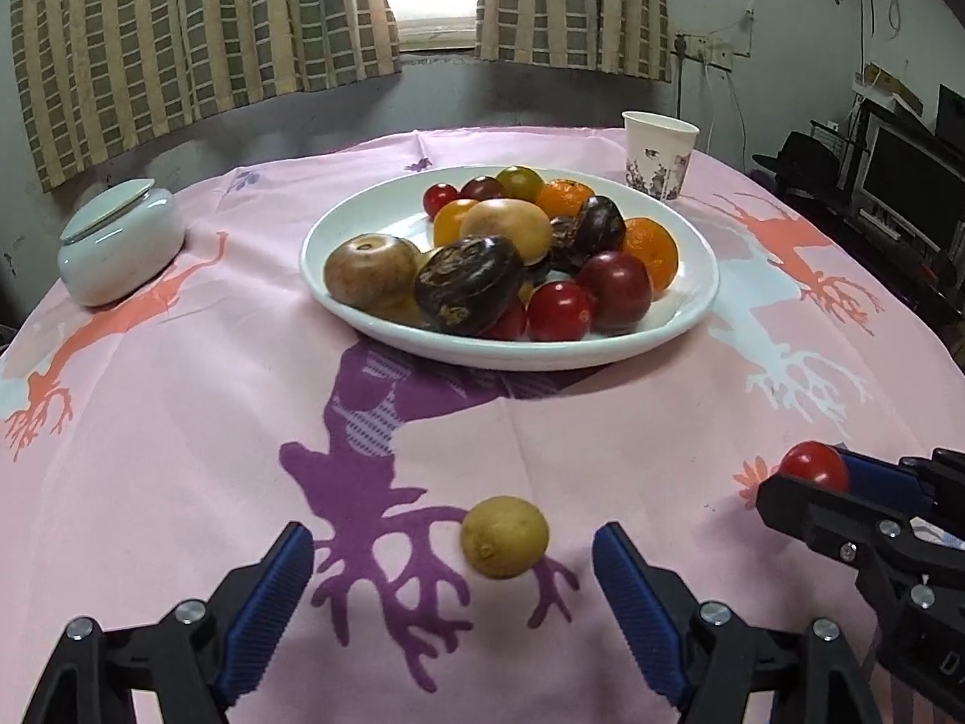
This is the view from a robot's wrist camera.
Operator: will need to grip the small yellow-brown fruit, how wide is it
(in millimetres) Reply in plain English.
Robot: It measures about 28 mm.
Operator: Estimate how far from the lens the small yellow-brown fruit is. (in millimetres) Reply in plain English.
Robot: 121 mm from the camera.
